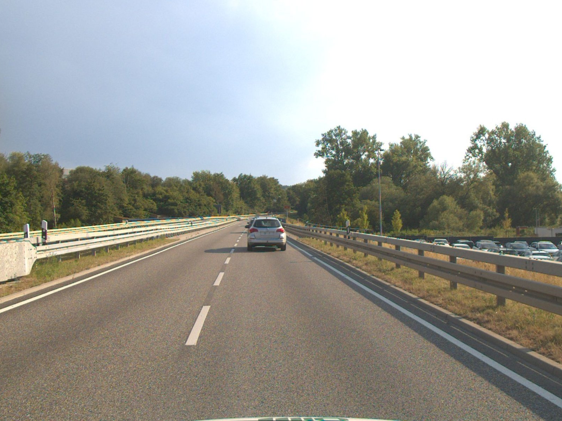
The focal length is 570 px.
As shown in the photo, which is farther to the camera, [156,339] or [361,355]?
[156,339]

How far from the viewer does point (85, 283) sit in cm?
1383

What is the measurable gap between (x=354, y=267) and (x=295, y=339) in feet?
33.9

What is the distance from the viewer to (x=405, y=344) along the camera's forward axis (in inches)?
278

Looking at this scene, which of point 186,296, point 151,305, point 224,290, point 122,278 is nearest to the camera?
point 151,305

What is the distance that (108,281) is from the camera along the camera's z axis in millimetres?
14413

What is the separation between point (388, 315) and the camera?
31.0ft

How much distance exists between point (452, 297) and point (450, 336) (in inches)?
108

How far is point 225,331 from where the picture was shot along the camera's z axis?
7772mm

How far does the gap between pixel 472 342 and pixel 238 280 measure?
8.34 m

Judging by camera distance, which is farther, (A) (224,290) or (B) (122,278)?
(B) (122,278)

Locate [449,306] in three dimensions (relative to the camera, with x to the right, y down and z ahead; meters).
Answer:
(2.79, 1.52, 9.48)

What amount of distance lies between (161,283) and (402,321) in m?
7.00

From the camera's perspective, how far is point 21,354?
6.33 metres

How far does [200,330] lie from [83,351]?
1.71 meters

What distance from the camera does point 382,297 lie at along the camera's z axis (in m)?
11.6

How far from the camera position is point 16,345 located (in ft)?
22.3

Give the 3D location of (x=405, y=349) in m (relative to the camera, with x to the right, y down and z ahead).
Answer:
(1.51, 1.60, 6.90)

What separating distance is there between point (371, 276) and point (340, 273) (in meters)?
1.88

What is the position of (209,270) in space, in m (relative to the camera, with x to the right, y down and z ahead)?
(-2.27, 1.80, 17.84)

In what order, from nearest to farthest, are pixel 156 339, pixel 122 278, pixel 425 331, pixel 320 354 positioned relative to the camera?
1. pixel 320 354
2. pixel 156 339
3. pixel 425 331
4. pixel 122 278

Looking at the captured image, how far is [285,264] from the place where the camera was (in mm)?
20656

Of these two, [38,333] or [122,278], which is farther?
[122,278]
